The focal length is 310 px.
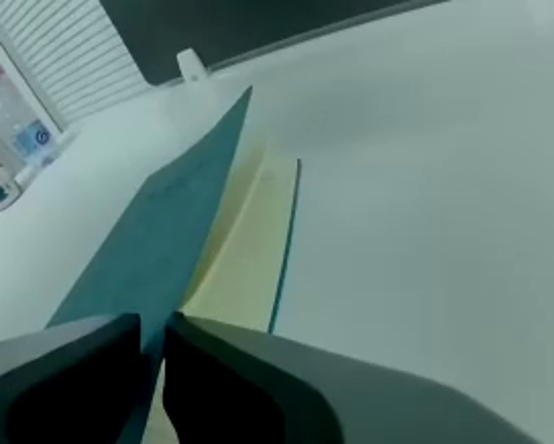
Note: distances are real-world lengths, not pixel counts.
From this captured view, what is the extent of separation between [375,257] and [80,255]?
0.224 meters

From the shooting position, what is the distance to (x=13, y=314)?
0.194 meters

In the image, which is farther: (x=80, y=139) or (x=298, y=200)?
(x=80, y=139)

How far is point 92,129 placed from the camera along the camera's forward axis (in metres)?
0.498

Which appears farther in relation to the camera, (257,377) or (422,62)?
(422,62)

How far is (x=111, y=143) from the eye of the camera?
15.98 inches

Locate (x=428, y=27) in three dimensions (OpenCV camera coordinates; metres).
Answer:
(0.194, -0.210, 0.327)

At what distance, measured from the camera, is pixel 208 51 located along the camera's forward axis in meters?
0.437

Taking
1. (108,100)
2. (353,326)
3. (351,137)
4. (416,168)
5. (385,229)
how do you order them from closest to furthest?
(353,326)
(385,229)
(416,168)
(351,137)
(108,100)

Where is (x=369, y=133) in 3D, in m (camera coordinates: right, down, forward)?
(0.072, -0.064, 0.237)

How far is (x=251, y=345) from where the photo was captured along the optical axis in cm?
9.1

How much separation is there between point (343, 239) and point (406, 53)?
0.775 ft

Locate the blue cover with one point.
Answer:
(165,231)

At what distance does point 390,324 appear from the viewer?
14.3 centimetres

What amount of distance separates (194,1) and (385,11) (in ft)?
0.902

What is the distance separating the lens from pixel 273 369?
0.079 metres

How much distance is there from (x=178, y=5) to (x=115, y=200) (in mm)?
328

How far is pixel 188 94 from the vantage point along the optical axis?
0.438m
